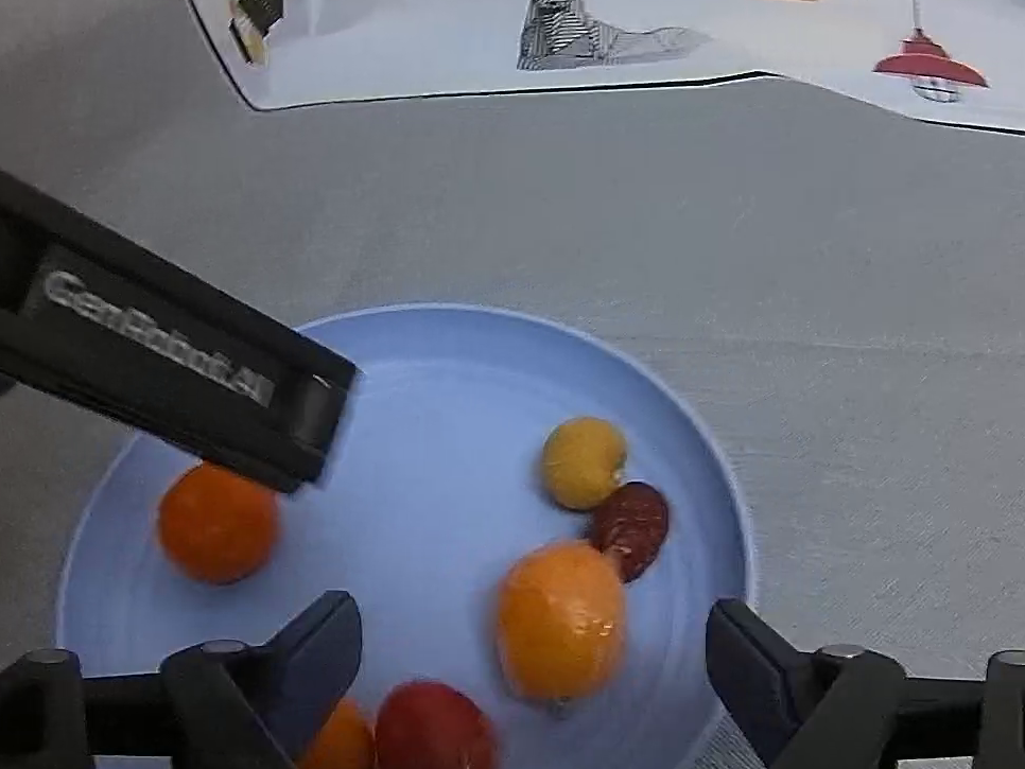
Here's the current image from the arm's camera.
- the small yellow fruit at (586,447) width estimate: 24 millimetres
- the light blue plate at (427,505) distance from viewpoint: 243 millimetres
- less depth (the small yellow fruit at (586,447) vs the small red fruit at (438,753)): the small red fruit
